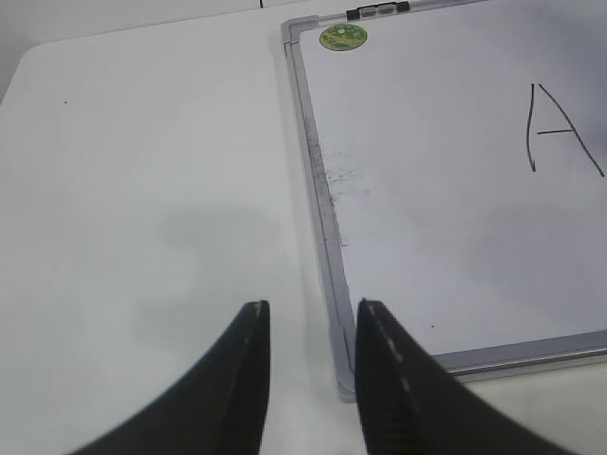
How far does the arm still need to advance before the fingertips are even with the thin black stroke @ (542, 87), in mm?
Roughly 375 mm.
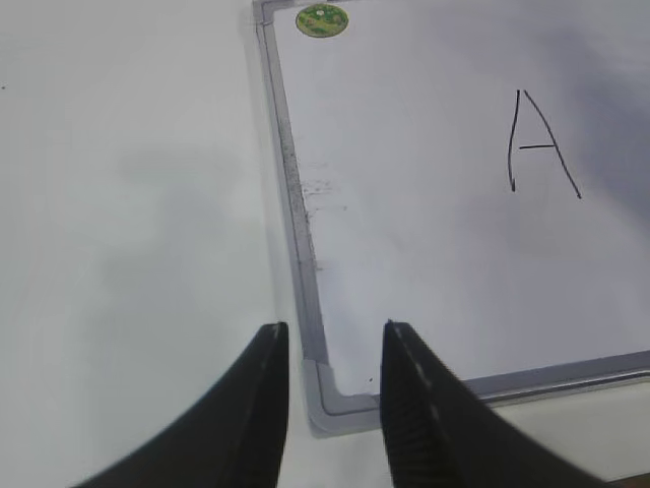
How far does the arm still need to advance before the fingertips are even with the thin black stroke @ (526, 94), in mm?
Roughly 390 mm.
